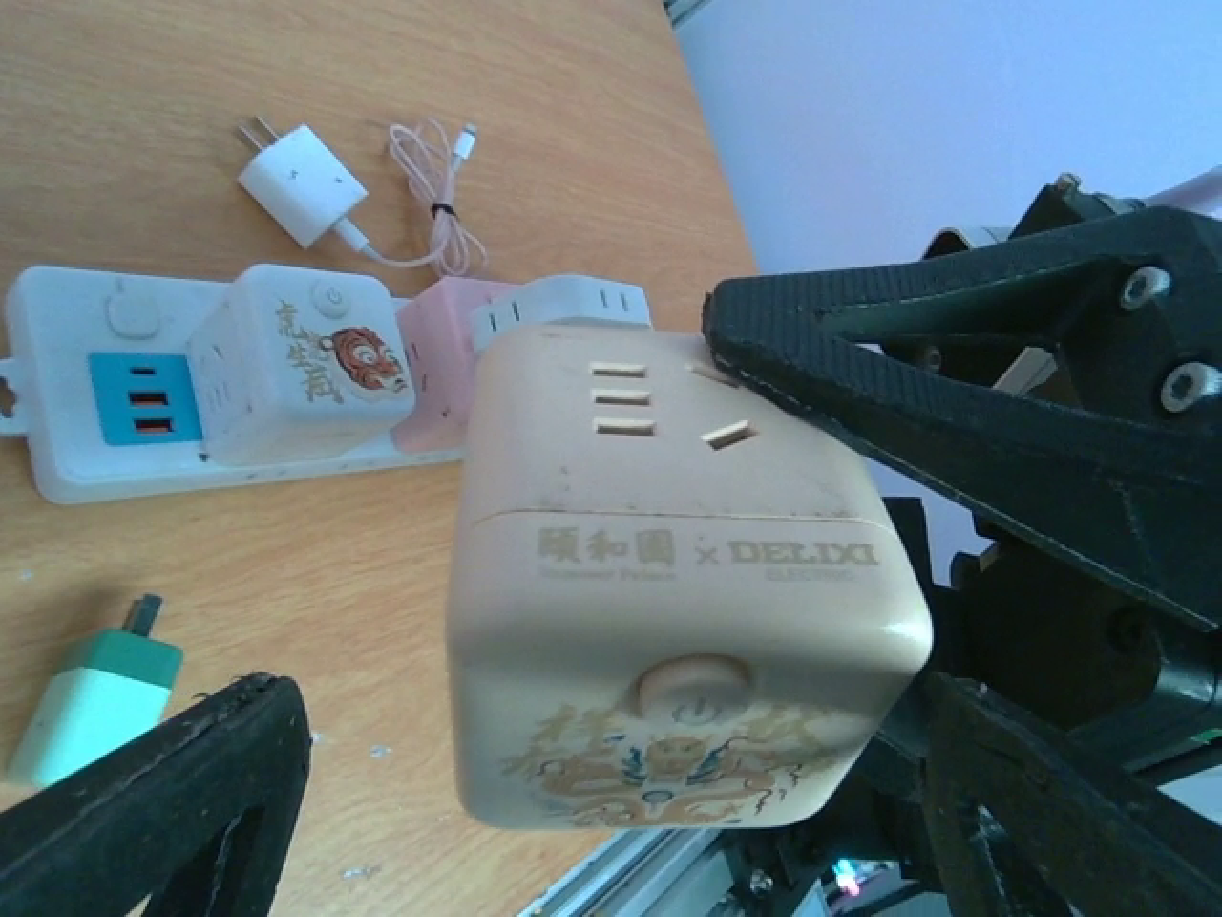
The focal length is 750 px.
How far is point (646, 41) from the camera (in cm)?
73.2
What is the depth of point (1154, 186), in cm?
60.4
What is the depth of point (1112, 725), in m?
0.113
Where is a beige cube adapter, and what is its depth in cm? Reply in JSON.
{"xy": [690, 616], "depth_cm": 7.7}
